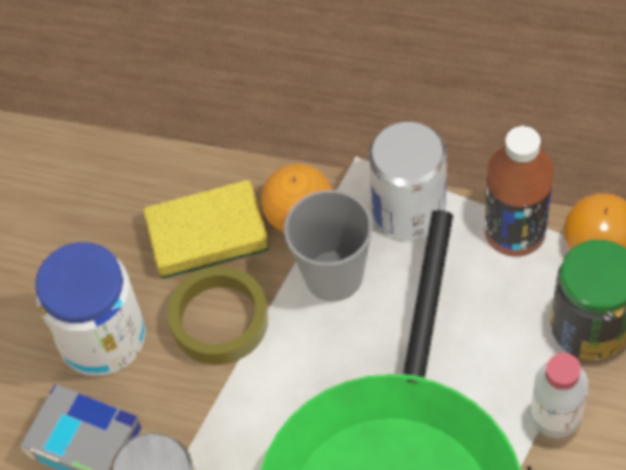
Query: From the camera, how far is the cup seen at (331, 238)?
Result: 154 cm
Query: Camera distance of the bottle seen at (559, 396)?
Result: 138 cm
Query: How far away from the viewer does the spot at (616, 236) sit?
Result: 148 cm
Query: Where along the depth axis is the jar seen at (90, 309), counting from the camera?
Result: 141 cm
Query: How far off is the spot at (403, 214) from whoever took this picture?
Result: 152 cm
